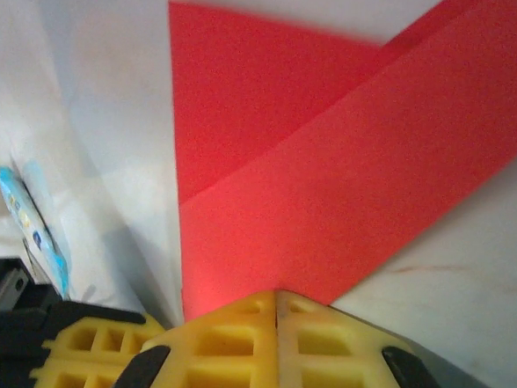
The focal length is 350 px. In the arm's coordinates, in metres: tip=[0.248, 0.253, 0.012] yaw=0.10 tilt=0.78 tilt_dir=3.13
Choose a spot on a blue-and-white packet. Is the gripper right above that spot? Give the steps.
Blue-and-white packet: at (26, 215)
Spot straight below the gripper: (281, 304)
Gap right in the picture ≈ -0.362 m
Gap up in the picture ≈ -0.102 m (as if seen from straight overhead; perspective puts the point's pixel above the landing spot)
Picture right, in the arm's axes = (cos(yaw), sin(yaw)) = (cos(0.10), sin(0.10)) = (0.995, 0.100)
Picture up, in the arm's axes = (-sin(yaw), cos(yaw)) = (-0.100, 0.995)
Move = gap right × picture right + gap up × picture up = -0.362 × (0.995, 0.100) + (-0.102) × (-0.100, 0.995) = (-0.350, -0.138) m
Target = tip + move = (0.248, 0.253) + (-0.350, -0.138) = (-0.102, 0.115) m
Length of the move = √((-0.350)² + (-0.138)²) = 0.376 m
Lined up (within 0.02 m)? 0.376 ≥ 0.02, so no
